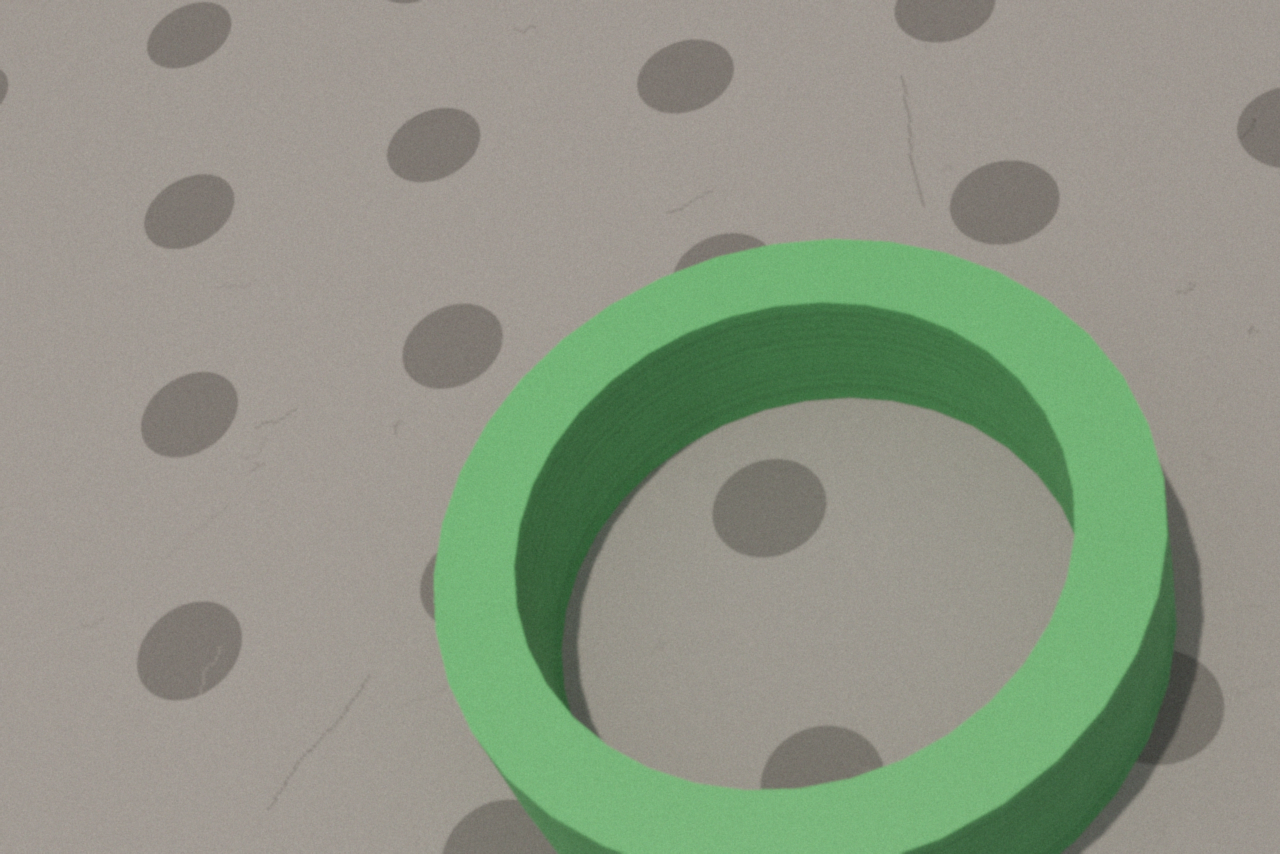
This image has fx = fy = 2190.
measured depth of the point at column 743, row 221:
14.1 inches
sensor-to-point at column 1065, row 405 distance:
11.6 inches
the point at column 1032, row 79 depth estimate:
14.2 inches
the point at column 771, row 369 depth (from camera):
12.9 inches
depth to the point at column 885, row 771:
10.6 inches
